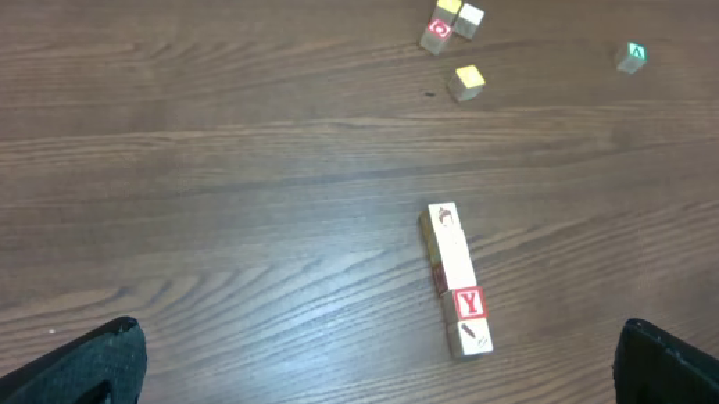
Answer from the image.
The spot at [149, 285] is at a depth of 41.4 cm.
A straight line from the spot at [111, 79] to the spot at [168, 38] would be 8.3 cm long.
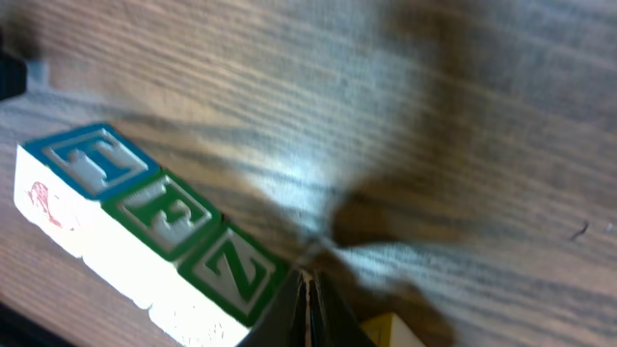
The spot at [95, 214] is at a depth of 9.4 cm.
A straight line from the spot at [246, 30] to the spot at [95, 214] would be 7.1 cm long.
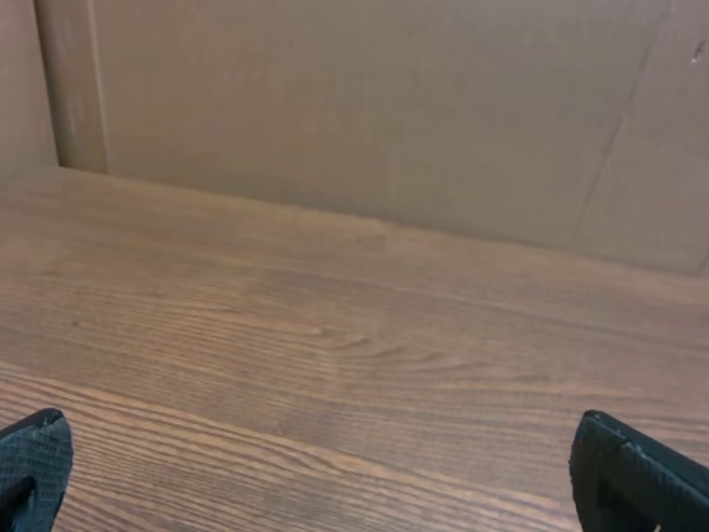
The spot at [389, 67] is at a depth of 54.7 cm.
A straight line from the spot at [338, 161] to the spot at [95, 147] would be 36.3 cm long.
